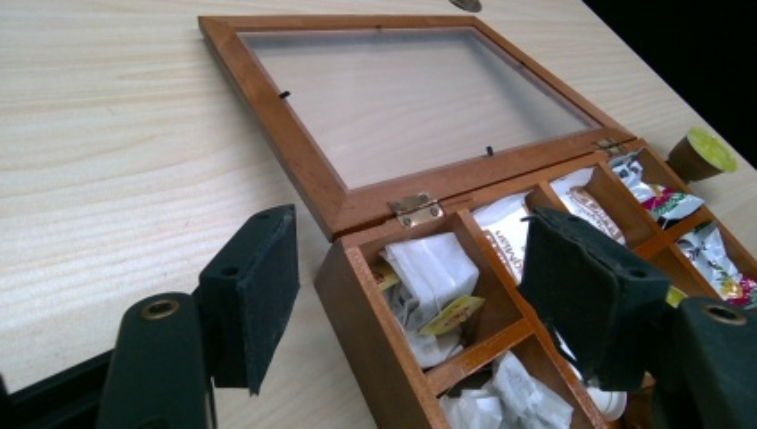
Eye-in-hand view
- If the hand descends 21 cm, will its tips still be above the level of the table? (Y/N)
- N.
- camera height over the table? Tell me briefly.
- The camera is at 18.6 cm.
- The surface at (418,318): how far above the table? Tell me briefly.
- It's 4.0 cm up.
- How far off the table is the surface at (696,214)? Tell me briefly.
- It's 5.3 cm up.
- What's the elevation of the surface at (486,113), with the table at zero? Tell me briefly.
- It's 0.0 cm up.
